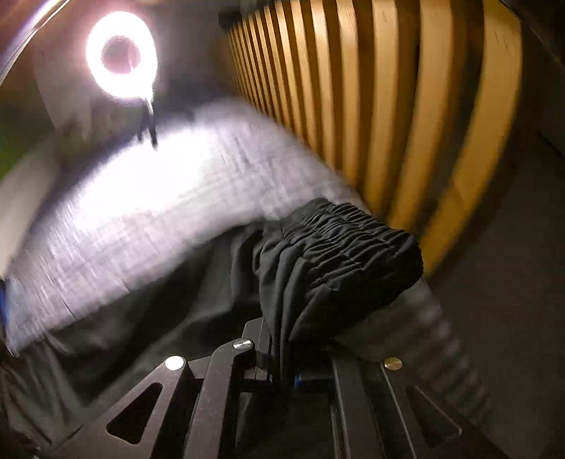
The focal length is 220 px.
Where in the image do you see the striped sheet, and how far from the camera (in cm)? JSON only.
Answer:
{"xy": [159, 219], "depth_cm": 29.8}

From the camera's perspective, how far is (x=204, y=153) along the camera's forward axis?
1.308 ft

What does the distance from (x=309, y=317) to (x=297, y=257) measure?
0.030m

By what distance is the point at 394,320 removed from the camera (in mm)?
148

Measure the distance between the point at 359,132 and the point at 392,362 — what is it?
0.229m

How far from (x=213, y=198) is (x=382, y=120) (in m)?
0.242

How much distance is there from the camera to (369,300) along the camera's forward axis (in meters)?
0.080

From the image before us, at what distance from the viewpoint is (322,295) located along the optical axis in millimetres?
77

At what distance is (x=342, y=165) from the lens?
11.36 inches

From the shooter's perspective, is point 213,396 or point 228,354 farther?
point 228,354

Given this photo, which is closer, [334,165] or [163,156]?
[334,165]

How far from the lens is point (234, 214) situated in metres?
0.275

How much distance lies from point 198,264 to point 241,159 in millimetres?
224

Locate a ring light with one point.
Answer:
[122, 55]

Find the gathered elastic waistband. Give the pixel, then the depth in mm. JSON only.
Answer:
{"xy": [346, 241], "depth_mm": 95}

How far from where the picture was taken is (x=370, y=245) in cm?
8.8

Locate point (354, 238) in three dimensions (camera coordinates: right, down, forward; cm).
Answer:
(3.3, 0.4, 9.6)

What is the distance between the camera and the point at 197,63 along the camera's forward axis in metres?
0.949

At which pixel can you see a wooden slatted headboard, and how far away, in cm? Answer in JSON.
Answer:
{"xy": [407, 124], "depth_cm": 15.4}

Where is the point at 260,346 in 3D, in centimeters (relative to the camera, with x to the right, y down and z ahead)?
(-0.9, 4.7, 7.9)

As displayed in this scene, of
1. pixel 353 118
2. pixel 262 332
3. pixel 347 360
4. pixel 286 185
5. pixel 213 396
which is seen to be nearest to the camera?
pixel 213 396
